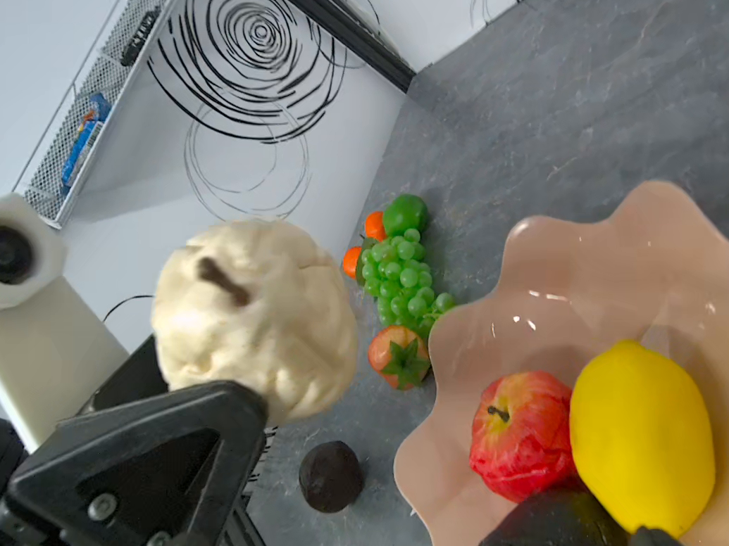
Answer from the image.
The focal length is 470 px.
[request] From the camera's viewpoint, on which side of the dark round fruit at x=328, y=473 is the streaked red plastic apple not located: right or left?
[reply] left
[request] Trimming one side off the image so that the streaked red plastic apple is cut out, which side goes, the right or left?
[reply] right
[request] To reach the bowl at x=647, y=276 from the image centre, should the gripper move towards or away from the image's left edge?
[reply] away from
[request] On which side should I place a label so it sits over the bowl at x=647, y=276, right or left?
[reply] right
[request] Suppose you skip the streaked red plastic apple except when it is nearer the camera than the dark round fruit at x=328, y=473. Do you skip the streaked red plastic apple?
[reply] no
